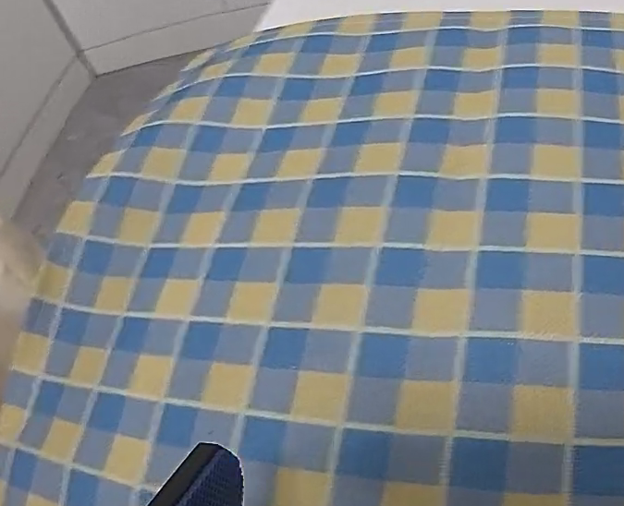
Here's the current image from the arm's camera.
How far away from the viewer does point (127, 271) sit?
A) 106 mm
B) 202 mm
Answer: B) 202 mm
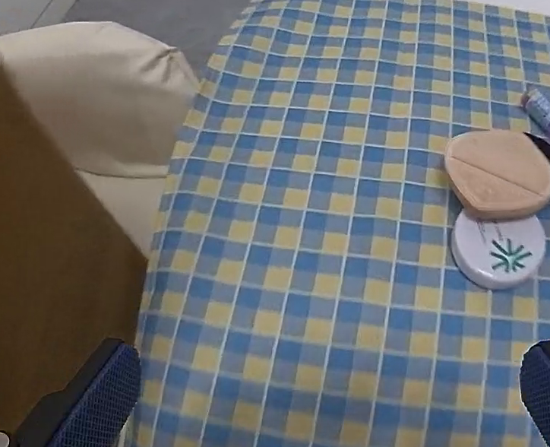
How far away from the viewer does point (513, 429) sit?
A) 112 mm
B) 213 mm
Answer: B) 213 mm
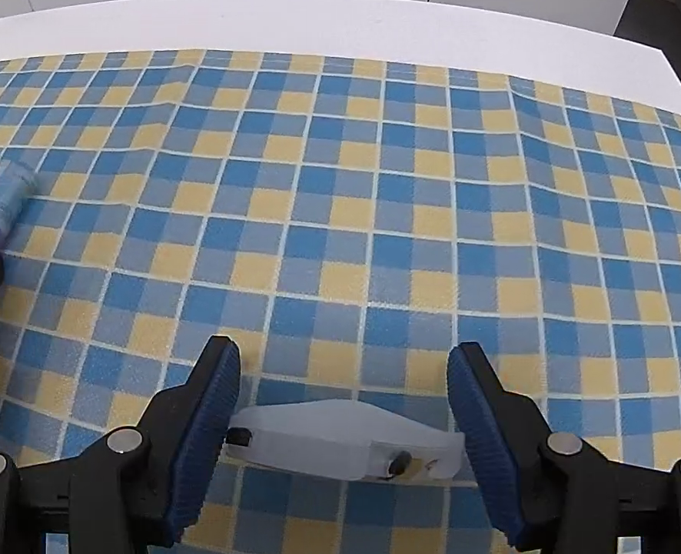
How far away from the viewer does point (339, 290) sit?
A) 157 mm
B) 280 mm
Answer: A) 157 mm
